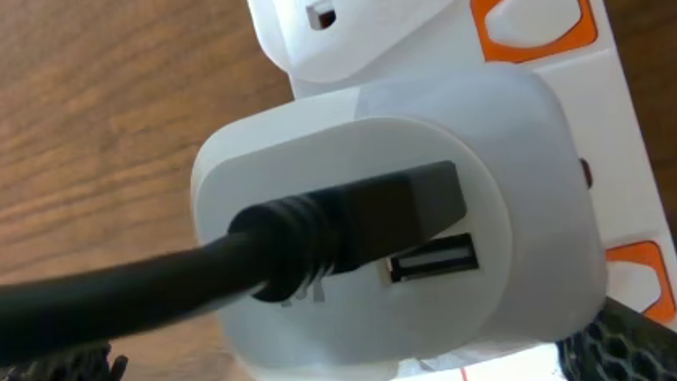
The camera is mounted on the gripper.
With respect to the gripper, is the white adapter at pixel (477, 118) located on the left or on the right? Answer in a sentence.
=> I'm going with right.
